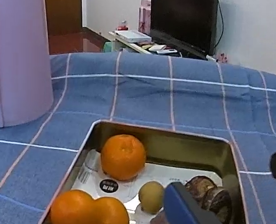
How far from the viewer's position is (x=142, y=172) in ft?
0.881

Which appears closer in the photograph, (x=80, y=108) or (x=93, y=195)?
(x=93, y=195)

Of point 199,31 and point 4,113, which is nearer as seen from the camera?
point 4,113

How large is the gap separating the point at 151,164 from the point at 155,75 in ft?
0.591

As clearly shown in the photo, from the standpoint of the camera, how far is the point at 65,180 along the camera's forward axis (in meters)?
0.185

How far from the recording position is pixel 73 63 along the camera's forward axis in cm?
43.2

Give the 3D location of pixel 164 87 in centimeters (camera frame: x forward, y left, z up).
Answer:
(40.9, -4.4, 3.9)

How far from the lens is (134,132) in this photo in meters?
0.269

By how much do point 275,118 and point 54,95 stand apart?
0.384 metres

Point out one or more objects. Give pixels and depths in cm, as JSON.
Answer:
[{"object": "tall pink kettle", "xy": [2, 48], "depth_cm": 27.2}, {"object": "small greenish fruit", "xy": [151, 196], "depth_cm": 21.3}]

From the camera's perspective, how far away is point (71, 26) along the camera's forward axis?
4.172 m

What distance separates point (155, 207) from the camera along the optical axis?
214 millimetres

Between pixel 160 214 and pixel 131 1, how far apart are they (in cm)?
285.3

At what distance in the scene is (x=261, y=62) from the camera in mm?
1425

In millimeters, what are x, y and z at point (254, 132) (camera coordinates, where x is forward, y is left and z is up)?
(370, -186, -30)

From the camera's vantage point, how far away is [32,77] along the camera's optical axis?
325 millimetres

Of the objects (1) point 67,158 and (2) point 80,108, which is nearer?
(1) point 67,158

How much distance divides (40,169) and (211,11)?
1567 millimetres
